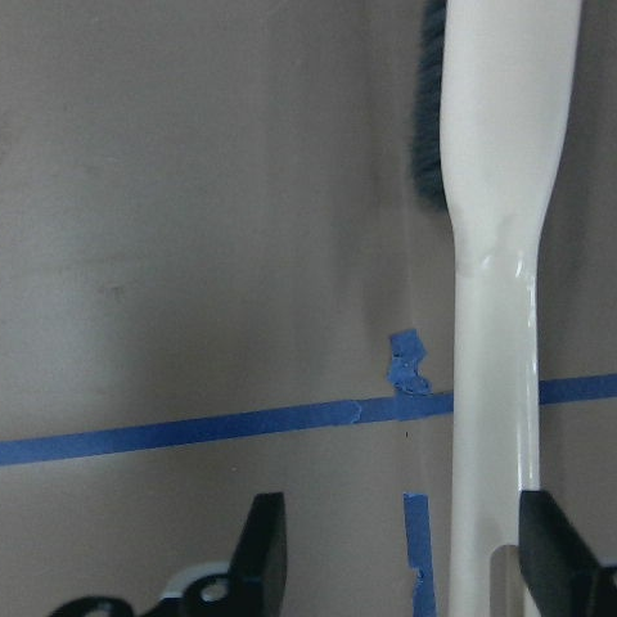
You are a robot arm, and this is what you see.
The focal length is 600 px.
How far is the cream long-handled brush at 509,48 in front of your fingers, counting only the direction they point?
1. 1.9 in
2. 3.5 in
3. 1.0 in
3.
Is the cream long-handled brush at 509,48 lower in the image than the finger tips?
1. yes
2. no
2.
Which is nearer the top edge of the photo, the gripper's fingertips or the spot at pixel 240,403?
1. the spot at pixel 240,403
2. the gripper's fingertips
1.
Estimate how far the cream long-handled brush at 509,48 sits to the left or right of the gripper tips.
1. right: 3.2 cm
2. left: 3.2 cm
1.
